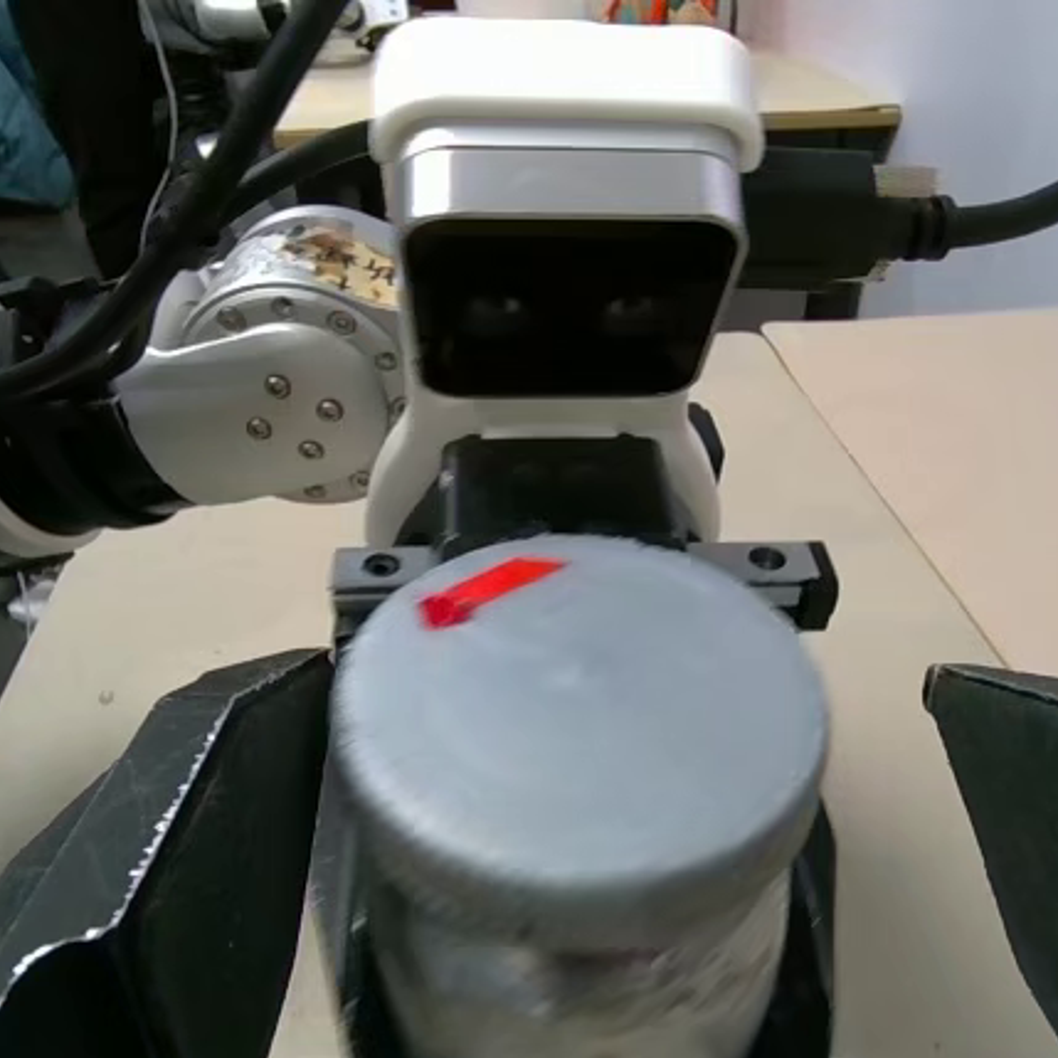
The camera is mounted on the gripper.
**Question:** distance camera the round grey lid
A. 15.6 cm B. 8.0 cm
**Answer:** B.

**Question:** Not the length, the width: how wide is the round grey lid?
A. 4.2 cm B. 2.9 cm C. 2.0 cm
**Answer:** A.

